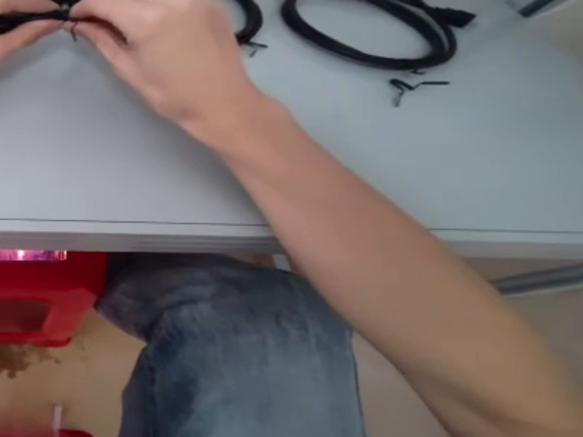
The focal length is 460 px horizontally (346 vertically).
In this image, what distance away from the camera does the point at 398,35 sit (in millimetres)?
523

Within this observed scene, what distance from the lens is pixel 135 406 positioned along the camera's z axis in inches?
17.74

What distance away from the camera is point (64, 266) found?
540mm

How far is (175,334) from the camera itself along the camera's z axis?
42.2cm

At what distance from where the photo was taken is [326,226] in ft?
1.02

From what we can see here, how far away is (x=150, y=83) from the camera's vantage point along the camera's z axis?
26.6 centimetres

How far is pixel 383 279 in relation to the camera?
0.32 meters
